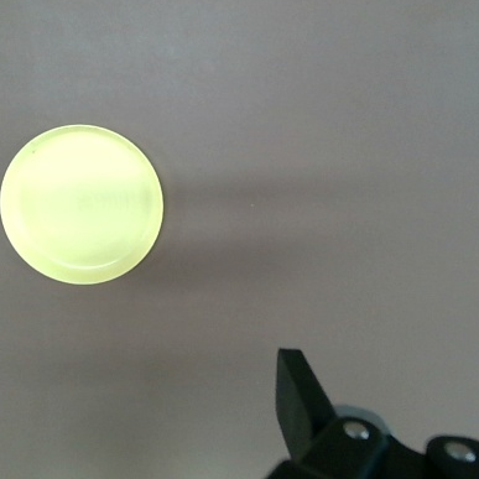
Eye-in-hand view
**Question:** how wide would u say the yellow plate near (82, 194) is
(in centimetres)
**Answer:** 18.6 centimetres

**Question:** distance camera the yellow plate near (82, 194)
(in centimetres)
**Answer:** 55.8 centimetres

